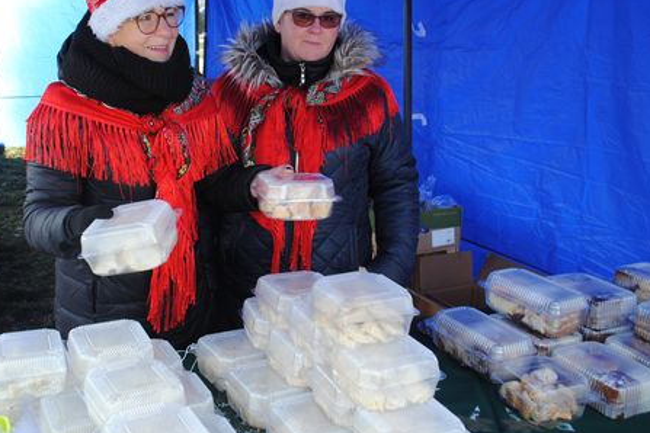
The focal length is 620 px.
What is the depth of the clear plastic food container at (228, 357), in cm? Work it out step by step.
Opposite edges: (200, 372), (248, 336)
Real span ≈ 16.7 cm
Apparent span = √((248 − 200)² + (372 − 336)²) = 60 px
Distance = focal length × real span ÷ apparent span = 620 × 16.7 ÷ 60 = 172.6 cm
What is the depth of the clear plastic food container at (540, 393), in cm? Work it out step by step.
Opposite edges: (498, 389), (588, 389)
Real span ≈ 24.4 cm
Apparent span = 588 − 498 = 90 px
Distance = focal length × real span ÷ apparent span = 620 × 24.4 ÷ 90 = 168.1 cm
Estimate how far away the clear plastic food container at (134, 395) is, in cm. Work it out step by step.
Opposite edges: (84, 401), (178, 375)
Real span ≈ 19.6 cm
Apparent span = √((178 − 84)² + (401 − 375)²) = 98 px
Distance = focal length × real span ÷ apparent span = 620 × 19.6 ÷ 98 = 124.0 cm
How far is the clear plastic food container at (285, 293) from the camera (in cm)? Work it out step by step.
Opposite edges: (313, 271), (271, 325)
Real span ≈ 18.0 cm
Apparent span = √((313 − 271)² + (325 − 271)²) = 68 px
Distance = focal length × real span ÷ apparent span = 620 × 18.0 ÷ 68 = 164.1 cm
